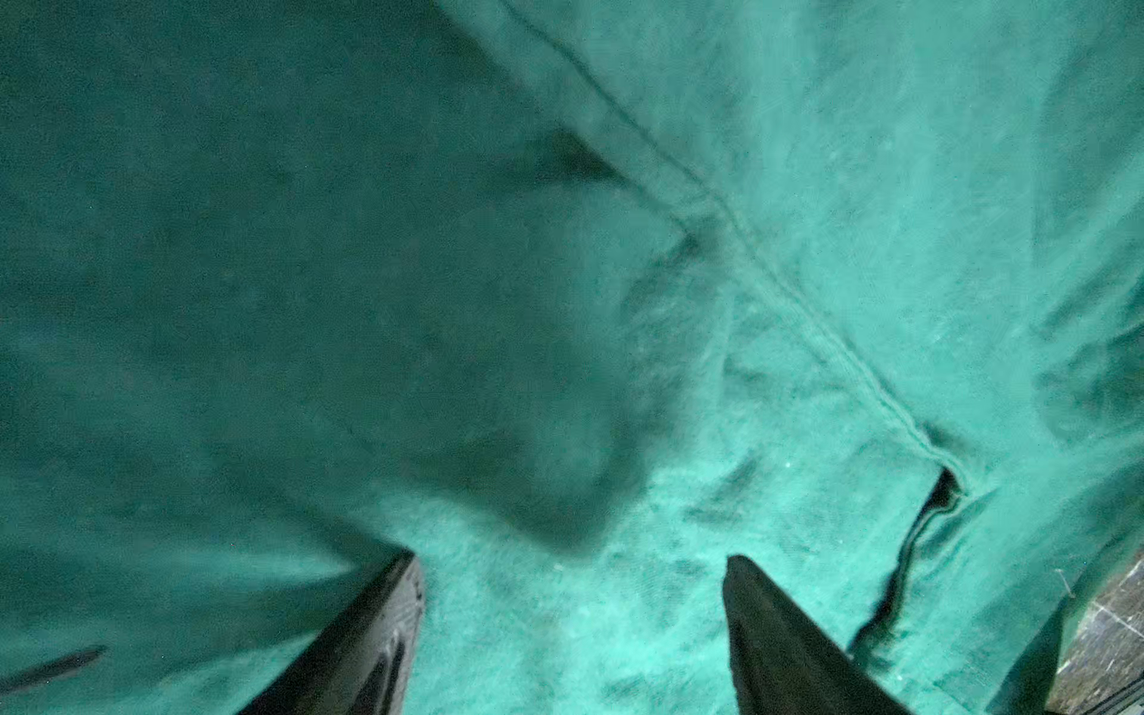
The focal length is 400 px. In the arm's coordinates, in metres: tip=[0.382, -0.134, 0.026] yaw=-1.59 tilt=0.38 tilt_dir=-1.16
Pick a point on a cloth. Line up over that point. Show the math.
Cloth: at (578, 296)
Where the gripper would land: (551, 547)
Error right in the image ≈ 0.007 m
Error up in the image ≈ 0.061 m
Image right, in the arm's axes = (cos(yaw), sin(yaw)) = (cos(-1.59), sin(-1.59)) = (-0.019, -1.000)
Image up, in the arm's axes = (-sin(yaw), cos(yaw)) = (1.000, -0.019)
Move = error right * image right + error up * image up = 0.007 * (-0.019, -1.000) + 0.061 * (1.000, -0.019) = (0.061, -0.008) m
Goal = tip + move = (0.382, -0.134) + (0.061, -0.008) = (0.443, -0.142) m
Length of the move = sqrt(0.061^2 + (-0.008)^2) = 0.062 m
Already lined up (within 0.02 m)? 0.062 >= 0.02, so no
